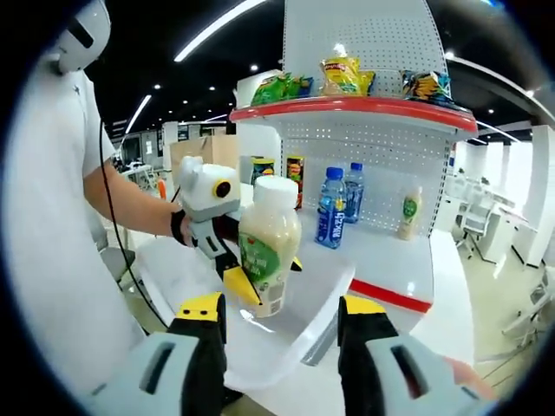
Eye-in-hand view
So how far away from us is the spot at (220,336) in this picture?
2.5 inches
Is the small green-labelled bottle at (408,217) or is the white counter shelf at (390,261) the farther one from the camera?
the small green-labelled bottle
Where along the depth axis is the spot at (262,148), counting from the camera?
128.8 inches
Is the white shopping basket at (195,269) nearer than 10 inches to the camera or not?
no
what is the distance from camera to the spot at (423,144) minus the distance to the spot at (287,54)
-7.1 inches
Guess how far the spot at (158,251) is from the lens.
14.5 inches
